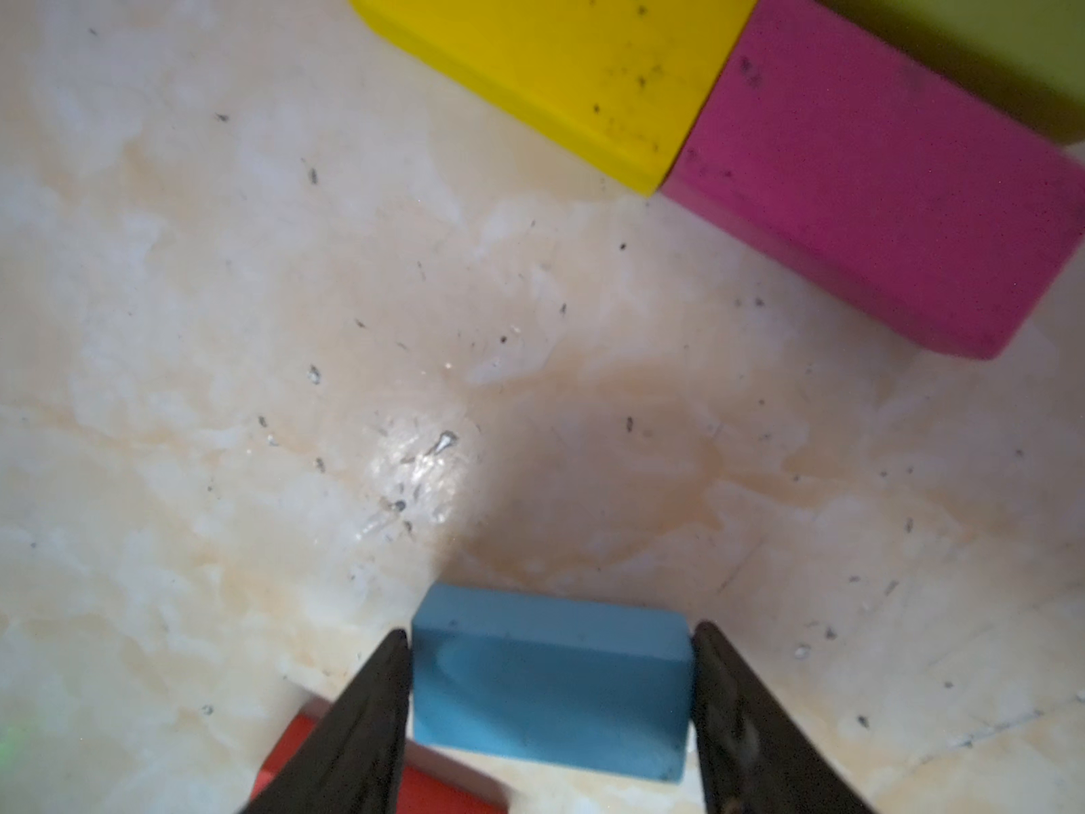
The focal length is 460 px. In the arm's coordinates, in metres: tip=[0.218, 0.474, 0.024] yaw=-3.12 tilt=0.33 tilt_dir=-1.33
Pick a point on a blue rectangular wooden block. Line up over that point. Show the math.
Blue rectangular wooden block: at (549, 690)
Where the gripper would land: (540, 660)
Gap right in the picture ≈ 0.002 m
Gap up in the picture ≈ -0.003 m
Picture right, in the arm's axes = (cos(yaw), sin(yaw)) = (cos(-3.12), sin(-3.12)) = (-1.000, -0.022)
Picture up, in the arm's axes = (-sin(yaw), cos(yaw)) = (0.022, -1.000)
Move = gap right × picture right + gap up × picture up = 0.002 × (-1.000, -0.022) + (-0.003) × (0.022, -1.000) = (-0.002, 0.003) m
Target = tip + move = (0.218, 0.474) + (-0.002, 0.003) = (0.216, 0.477) m
Length of the move = √((-0.002)² + 0.003²) = 0.004 m
Already lined up (within 0.02 m)? 0.004 < 0.02, so yes
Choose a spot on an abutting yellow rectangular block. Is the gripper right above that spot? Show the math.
Abutting yellow rectangular block: at (560, 64)
Where the gripper would land: (540, 660)
Gap right in the picture ≈ 0.003 m
Gap up in the picture ≈ 0.102 m
Picture right, in the arm's axes = (cos(yaw), sin(yaw)) = (cos(-3.12), sin(-3.12)) = (-1.000, -0.022)
Picture up, in the arm's axes = (-sin(yaw), cos(yaw)) = (0.022, -1.000)
Move = gap right × picture right + gap up × picture up = 0.003 × (-1.000, -0.022) + 0.102 × (0.022, -1.000) = (-0.001, -0.102) m
Target = tip + move = (0.218, 0.474) + (-0.001, -0.102) = (0.217, 0.372) m
Length of the move = √((-0.001)² + (-0.102)²) = 0.102 m
Lined up (within 0.02 m)? 0.102 ≥ 0.02, so no
